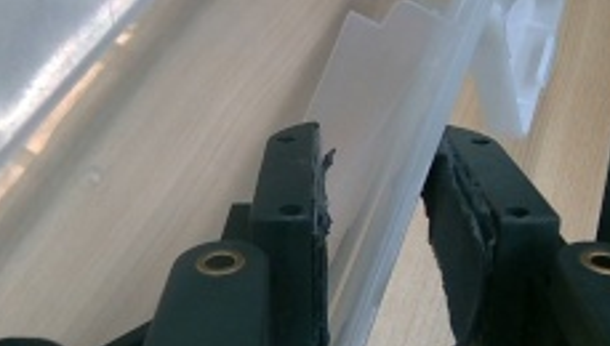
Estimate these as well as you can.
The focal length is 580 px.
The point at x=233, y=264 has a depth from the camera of 7 cm.
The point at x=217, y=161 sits 20 cm from the camera.
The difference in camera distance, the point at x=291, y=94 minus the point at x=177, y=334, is 15 cm.
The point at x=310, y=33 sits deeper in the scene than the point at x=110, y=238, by 5 cm.
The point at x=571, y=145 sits 24 cm from the camera.
